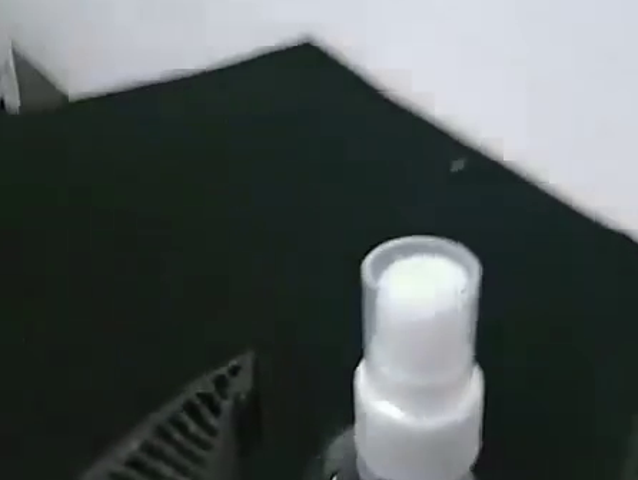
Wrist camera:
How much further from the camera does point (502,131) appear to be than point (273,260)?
about 0.121 m
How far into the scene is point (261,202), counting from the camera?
about 0.351 m
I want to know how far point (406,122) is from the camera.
about 0.425 m
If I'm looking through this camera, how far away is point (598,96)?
about 0.385 m
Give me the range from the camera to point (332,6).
about 0.525 m
